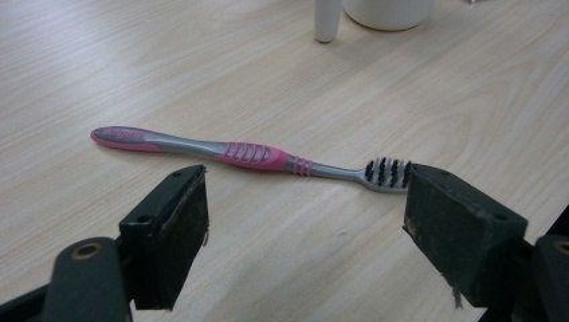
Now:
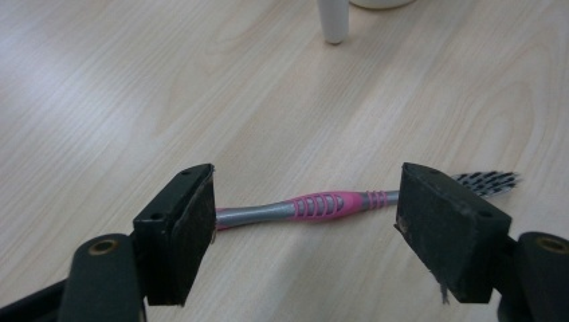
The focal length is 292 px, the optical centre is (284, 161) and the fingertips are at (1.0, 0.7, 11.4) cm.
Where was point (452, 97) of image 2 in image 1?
[405, 110]
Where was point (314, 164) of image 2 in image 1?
[262, 126]
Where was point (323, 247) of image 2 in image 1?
[239, 194]
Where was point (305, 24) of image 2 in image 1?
[304, 21]
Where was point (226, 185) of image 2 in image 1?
[176, 121]
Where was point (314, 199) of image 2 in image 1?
[246, 146]
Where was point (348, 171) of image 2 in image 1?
[289, 140]
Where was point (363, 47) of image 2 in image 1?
[344, 52]
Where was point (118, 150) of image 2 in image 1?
[93, 69]
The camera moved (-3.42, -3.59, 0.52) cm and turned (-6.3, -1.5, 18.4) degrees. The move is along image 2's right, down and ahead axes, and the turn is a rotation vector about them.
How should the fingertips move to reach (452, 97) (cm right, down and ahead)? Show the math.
Same point in image 1: (405, 110)
Lens distortion: small
Corrected for the turn = (405, 110) rotated by (6.3, 1.5, -18.4) degrees = (389, 37)
Parallax in x = 389 − 452 = -63 px
Pixels from centre = 389 − 284 = 105 px
Depth = (focal length × move right − pixels from centre × move ahead) / parallax = (292 × (-3.42) − 105 × 0.52) / (-63) = (-998.64 − 54.6) / (-63) = -1053.24 / (-63) = 16.7 cm
Right of the camera = (x − centre x) × depth / focal length = (452 − 284) × 16.7 / 292 = 9.6 cm
Down from the camera = (y − centre y) × depth / focal length = (97 − 161) × 16.7 / 292 = -3.7 cm
From the fingertips = (right, down, depth) − fingertips = (9.6, -3.7, 16.7) − (1.0, 0.7, 11.4) = (8.6, -4.4, 5.3) cm
Between the fingers? no
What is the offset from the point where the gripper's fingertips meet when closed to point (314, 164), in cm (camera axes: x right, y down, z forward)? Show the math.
Same point in image 1: (262, 126)
Lens distortion: small
Corrected for the turn = (262, 126) rotated by (6.3, 1.5, -18.4) degrees = (254, 101)
Parallax in y = 101 − 164 = -63 px
Pixels from centre = 101 − 161 = -60 px
Depth = (focal length × move down − pixels from centre × move ahead) / parallax = (292 × (-3.59) − (-60) × 0.52) / (-63) = (-1048.28 − (-31.2)) / (-63) = -1017.08 / (-63) = 16.1 cm
Right of the camera = (x − centre x) × depth / focal length = (314 − 284) × 16.1 / 292 = 1.7 cm
Down from the camera = (y − centre y) × depth / focal length = (164 − 161) × 16.1 / 292 = 0.2 cm
From the fingertips = (right, down, depth) − fingertips = (1.7, 0.2, 16.1) − (1.0, 0.7, 11.4) = (0.7, -0.5, 4.7) cm
Between the fingers? no
